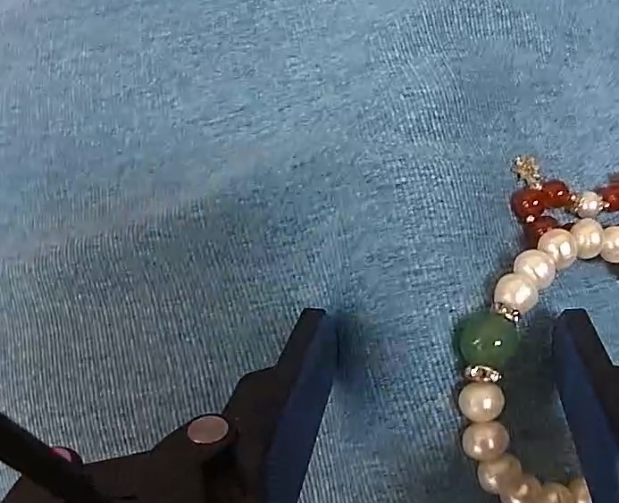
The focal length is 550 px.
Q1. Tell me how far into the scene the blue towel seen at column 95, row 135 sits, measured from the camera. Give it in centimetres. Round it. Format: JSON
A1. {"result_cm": 15}

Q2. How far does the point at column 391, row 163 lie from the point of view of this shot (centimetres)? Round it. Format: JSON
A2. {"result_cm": 13}

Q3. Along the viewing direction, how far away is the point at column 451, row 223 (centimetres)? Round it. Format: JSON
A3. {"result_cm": 13}

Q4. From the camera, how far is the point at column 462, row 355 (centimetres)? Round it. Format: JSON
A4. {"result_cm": 12}

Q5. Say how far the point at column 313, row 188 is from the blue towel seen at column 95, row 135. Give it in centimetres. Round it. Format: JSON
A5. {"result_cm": 7}

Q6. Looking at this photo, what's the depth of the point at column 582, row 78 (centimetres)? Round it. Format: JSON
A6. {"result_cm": 14}

